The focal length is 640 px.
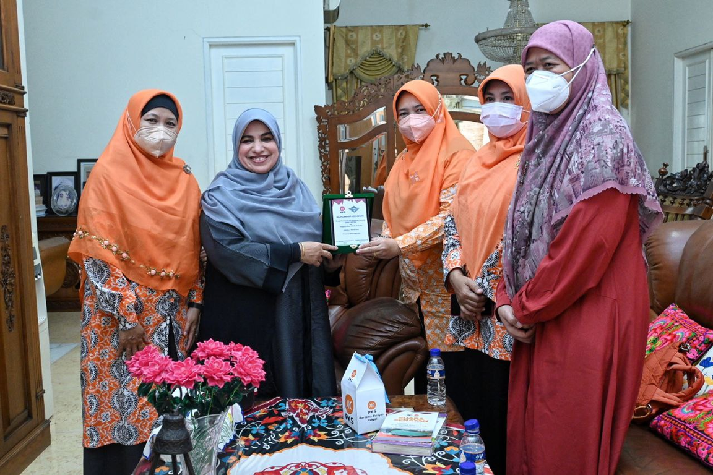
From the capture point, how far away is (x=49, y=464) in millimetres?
2816

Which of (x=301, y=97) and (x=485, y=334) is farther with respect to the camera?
(x=301, y=97)

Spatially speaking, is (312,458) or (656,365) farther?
(656,365)

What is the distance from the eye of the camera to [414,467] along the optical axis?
1.48 m

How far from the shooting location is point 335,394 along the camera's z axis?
2.32 metres

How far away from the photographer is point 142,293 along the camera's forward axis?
2107 millimetres

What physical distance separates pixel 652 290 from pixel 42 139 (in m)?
4.81

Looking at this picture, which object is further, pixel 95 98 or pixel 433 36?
pixel 433 36

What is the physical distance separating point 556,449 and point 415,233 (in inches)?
34.2

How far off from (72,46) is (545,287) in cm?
457

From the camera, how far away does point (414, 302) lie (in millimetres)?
2539

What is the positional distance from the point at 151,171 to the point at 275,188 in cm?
43

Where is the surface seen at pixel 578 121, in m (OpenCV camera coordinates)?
(0.56, -0.29, 1.62)

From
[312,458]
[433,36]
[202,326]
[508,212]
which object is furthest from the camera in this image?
[433,36]

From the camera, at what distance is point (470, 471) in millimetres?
1337

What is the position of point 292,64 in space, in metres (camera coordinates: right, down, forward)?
(-0.49, -1.33, 4.93)

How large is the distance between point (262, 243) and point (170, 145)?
0.48 m

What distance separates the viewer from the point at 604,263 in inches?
60.2

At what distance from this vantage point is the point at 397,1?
7664 millimetres

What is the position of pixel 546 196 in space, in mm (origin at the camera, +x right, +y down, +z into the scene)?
(486, -105, 1645)

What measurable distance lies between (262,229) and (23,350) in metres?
1.43

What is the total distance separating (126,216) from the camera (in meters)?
2.11

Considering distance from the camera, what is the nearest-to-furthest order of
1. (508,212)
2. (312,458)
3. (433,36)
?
(312,458) → (508,212) → (433,36)
